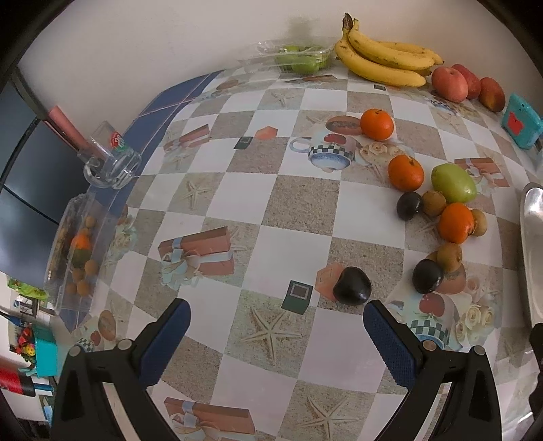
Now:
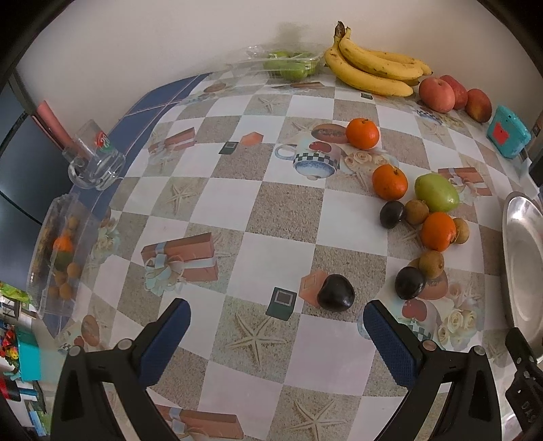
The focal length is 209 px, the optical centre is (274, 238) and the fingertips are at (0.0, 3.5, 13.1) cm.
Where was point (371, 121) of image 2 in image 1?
[385, 112]
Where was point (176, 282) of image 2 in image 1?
[193, 276]
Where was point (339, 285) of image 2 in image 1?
[356, 278]
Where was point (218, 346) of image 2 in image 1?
[233, 340]
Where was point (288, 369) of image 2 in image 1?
[302, 364]
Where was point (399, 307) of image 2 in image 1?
[417, 301]
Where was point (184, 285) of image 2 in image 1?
[200, 279]
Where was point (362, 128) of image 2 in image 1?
[377, 119]
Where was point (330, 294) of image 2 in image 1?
[347, 287]
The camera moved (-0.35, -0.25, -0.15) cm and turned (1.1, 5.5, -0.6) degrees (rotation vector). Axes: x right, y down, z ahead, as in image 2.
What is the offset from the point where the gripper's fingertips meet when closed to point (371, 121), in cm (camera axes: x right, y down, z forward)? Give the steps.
In image 1: (385, 112)
Lens distortion: too large to triangulate
Estimated depth ~ 19.7 cm
Right of the camera ~ 11.3 cm
Down from the camera ~ -13.7 cm
Offset = (right, down, depth) - fingertips = (11.3, -13.7, 19.7) - (0.0, 3.5, 13.1) = (11.3, -17.2, 6.6) cm
Would closing now pinch that exact spot? no
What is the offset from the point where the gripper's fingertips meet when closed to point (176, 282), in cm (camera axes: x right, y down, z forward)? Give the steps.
In image 1: (193, 276)
Lens distortion: small
Corrected for the turn = (193, 276) rotated by (-1.1, -5.5, 0.6) degrees = (168, 281)
Parallax in x = 168 - 176 = -8 px, too small to triangulate
Estimated depth ~ 18.6 cm
Right of the camera ~ -9.6 cm
Down from the camera ~ 4.3 cm
Offset = (right, down, depth) - fingertips = (-9.6, 4.3, 18.6) - (0.0, 3.5, 13.1) = (-9.6, 0.8, 5.5) cm
Would closing now pinch that exact spot? no
